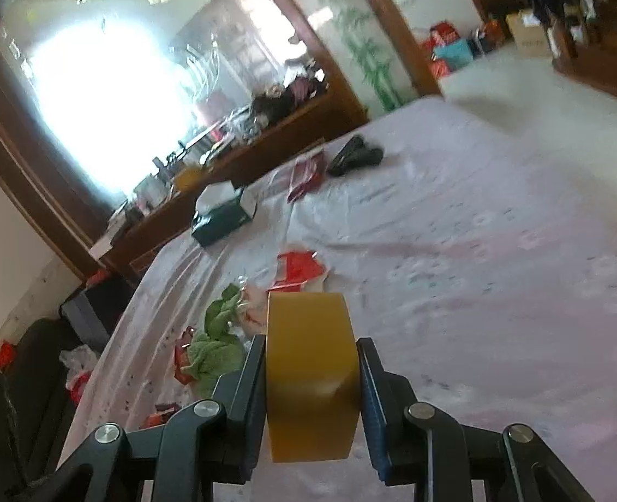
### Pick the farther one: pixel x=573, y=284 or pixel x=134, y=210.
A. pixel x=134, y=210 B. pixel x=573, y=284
A. pixel x=134, y=210

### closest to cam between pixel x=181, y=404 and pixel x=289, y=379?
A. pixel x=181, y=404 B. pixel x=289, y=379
B. pixel x=289, y=379

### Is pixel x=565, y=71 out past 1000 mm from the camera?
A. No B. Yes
B. Yes

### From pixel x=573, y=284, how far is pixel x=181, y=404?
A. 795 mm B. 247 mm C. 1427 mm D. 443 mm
D. 443 mm

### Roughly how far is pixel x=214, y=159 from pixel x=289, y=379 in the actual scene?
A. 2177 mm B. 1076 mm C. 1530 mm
B. 1076 mm

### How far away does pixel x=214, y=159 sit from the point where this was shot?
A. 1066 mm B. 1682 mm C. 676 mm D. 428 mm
A. 1066 mm

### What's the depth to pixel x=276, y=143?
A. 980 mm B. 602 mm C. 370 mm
A. 980 mm

